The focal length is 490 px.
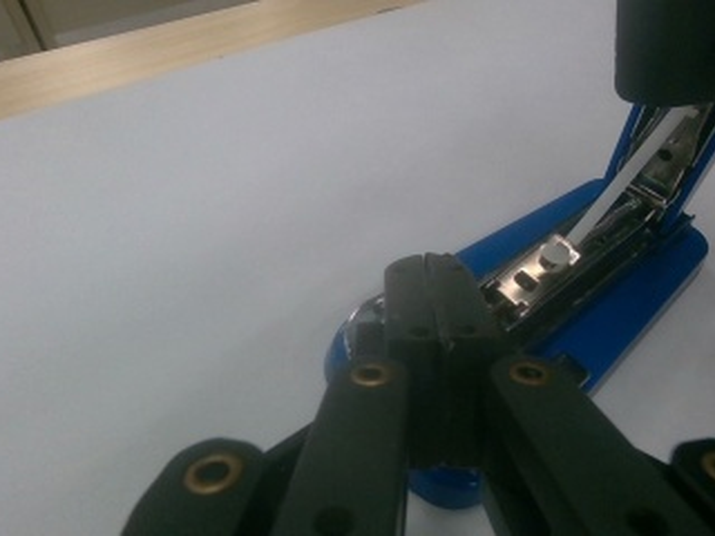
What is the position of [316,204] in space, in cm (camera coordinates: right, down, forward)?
(-1.5, -2.4, 18.2)

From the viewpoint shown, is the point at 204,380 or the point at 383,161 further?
the point at 383,161

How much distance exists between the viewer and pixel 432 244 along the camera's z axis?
17.2cm

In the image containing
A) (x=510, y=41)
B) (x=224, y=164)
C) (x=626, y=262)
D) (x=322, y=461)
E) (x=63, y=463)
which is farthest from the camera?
(x=510, y=41)

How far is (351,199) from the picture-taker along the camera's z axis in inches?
7.26

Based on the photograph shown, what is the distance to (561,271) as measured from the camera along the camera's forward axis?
11.3 cm

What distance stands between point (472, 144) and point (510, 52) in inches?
3.68

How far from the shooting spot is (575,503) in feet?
0.158

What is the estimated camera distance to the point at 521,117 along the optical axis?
226mm

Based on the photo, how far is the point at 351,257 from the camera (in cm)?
16.6

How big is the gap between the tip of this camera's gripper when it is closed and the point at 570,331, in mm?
49

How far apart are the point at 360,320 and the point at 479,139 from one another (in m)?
0.134

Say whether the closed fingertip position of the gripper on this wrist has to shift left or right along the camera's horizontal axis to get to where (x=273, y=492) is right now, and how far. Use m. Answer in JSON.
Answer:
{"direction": "left", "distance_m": 0.024}

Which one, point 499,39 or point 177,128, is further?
point 499,39

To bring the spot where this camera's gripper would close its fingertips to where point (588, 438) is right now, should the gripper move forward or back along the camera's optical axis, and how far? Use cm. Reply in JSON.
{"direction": "back", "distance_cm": 5.6}

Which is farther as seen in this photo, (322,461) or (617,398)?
(617,398)

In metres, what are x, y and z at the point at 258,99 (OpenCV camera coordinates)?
(-0.046, -0.078, 0.226)

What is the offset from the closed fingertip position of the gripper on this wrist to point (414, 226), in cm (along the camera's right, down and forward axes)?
(0.7, -2.3, 6.4)

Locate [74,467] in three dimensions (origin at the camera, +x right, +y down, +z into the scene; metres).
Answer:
(-0.068, 0.048, 0.119)

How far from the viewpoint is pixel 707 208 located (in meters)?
0.188

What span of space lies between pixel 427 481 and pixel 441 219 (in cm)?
9.7

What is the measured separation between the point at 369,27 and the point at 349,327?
227 millimetres

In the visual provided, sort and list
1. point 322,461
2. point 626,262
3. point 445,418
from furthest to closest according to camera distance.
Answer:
point 626,262 > point 445,418 > point 322,461

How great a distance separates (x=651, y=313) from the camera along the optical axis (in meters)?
0.142

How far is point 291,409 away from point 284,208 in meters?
0.078

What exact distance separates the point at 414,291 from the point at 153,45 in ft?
0.945

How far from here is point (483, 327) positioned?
81mm
